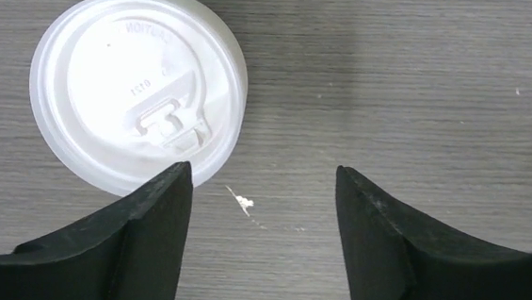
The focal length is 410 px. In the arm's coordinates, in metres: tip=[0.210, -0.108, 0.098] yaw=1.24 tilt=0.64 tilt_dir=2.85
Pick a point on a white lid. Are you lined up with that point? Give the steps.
White lid: at (140, 71)
Where the gripper would land if it went straight down: (269, 122)
Error right in the picture ≈ -0.054 m
Error up in the picture ≈ 0.034 m
Picture right, in the arm's axes = (cos(yaw), sin(yaw)) = (cos(1.24), sin(1.24)) = (0.325, 0.946)
Picture up, in the arm's axes = (-sin(yaw), cos(yaw)) = (-0.946, 0.325)
Move = error right × picture right + error up × picture up = -0.054 × (0.325, 0.946) + 0.034 × (-0.946, 0.325) = (-0.050, -0.040) m
Target = tip + move = (0.210, -0.108) + (-0.050, -0.040) = (0.160, -0.148) m
Length of the move = √((-0.050)² + (-0.040)²) = 0.064 m
Lined up (within 0.02 m)? 0.064 ≥ 0.02, so no
